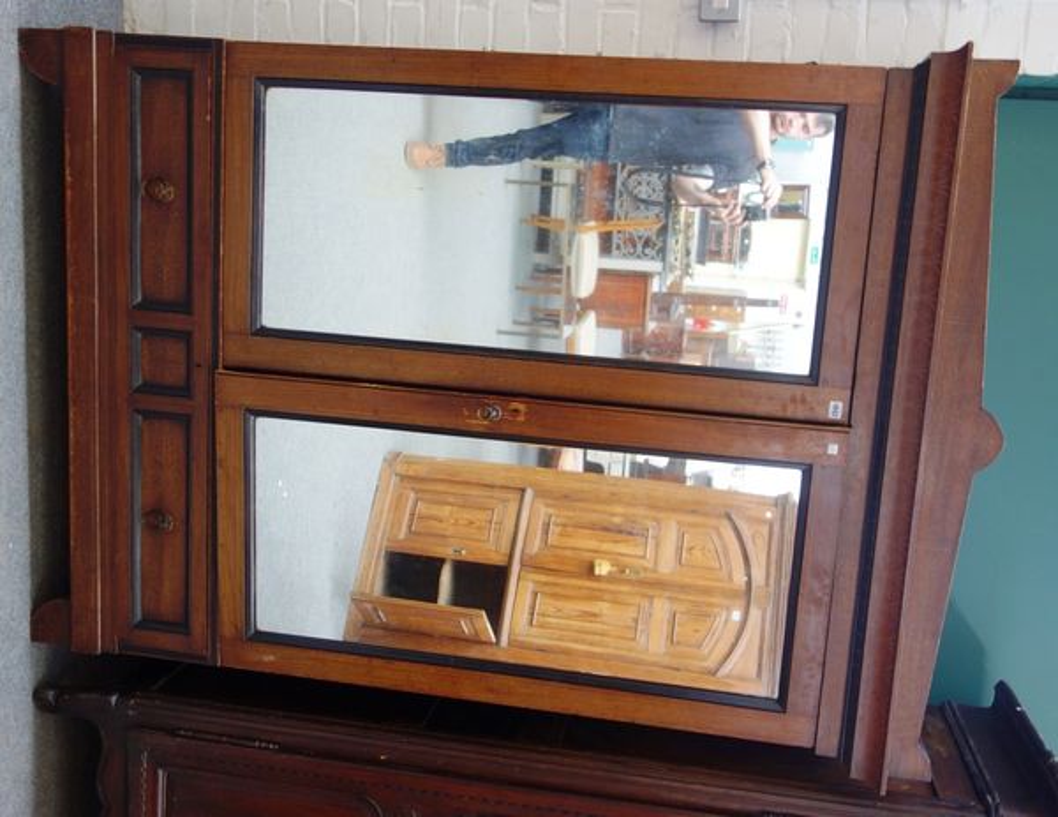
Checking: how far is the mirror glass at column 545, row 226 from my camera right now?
Roughly 309 cm.

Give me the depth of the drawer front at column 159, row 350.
Roughly 320 cm.

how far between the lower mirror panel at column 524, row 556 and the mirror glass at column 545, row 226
Roughly 69 cm.

